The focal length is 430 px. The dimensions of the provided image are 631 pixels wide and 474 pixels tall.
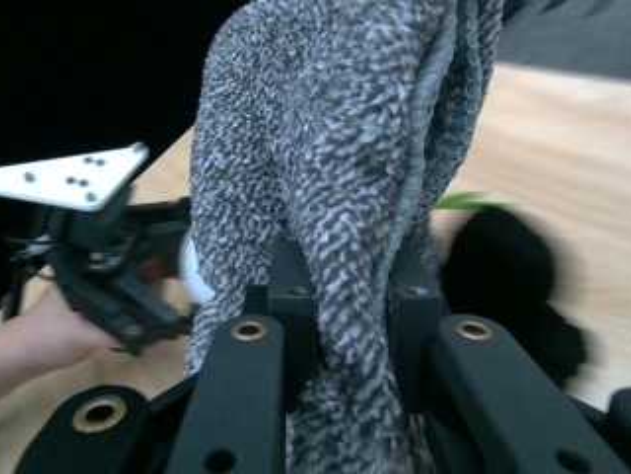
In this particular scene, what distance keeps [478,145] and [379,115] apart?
331mm

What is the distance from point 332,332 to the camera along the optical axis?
0.245ft

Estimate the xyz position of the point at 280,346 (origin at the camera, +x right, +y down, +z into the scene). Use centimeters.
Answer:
(-0.5, 1.7, 6.7)

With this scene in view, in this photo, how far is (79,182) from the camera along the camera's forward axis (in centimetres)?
23.6

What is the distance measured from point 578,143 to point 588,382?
0.19 meters

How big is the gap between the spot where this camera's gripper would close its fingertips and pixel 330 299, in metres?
0.04

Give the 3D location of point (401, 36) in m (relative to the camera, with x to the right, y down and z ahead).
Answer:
(0.016, -0.037, 0.079)

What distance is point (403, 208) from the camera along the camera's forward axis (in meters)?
0.08

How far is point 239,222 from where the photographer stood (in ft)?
0.34

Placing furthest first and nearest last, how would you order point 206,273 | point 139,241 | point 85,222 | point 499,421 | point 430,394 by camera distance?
point 139,241 > point 85,222 > point 206,273 > point 430,394 > point 499,421

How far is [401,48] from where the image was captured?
0.08m

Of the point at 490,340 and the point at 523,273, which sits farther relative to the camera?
the point at 523,273

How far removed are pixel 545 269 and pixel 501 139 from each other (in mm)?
132

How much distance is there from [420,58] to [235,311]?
2.65 inches

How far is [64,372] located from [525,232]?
425mm

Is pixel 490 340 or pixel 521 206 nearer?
pixel 490 340

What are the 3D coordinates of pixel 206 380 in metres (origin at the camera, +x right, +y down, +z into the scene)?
(-0.015, 0.020, 0.060)

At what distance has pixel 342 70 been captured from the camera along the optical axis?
82mm

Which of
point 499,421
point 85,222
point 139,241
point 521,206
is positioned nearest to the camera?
point 499,421

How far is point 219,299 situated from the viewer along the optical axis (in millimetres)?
102

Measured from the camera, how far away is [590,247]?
11.45 inches

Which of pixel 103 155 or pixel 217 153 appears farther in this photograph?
pixel 103 155

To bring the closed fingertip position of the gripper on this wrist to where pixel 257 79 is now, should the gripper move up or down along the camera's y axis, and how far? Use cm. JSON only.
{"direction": "up", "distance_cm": 4.5}

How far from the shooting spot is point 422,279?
81 mm

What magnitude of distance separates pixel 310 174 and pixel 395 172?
16 millimetres

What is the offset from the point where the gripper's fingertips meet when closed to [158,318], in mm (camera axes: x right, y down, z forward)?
(-96, 41, 134)

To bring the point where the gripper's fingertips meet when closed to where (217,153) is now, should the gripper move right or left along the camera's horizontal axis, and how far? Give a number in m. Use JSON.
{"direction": "left", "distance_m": 0.030}
